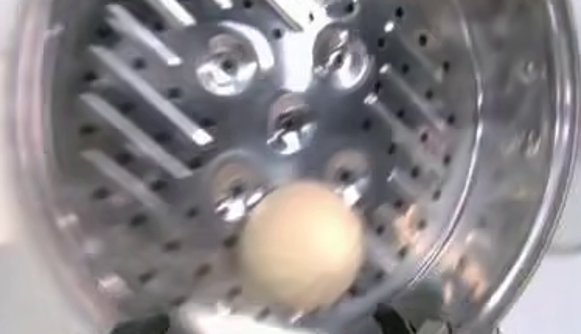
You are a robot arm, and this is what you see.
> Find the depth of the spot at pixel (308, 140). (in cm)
I'd say 32.5 centimeters.
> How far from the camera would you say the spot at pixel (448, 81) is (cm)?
Maybe 36.0 centimeters.
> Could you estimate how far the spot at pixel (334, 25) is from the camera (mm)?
Maybe 325 millimeters.
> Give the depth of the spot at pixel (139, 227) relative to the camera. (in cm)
That's 29.1 centimeters.
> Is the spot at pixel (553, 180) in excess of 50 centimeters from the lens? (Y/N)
N
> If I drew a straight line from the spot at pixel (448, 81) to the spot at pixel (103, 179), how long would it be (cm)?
It's about 23.4 centimeters.
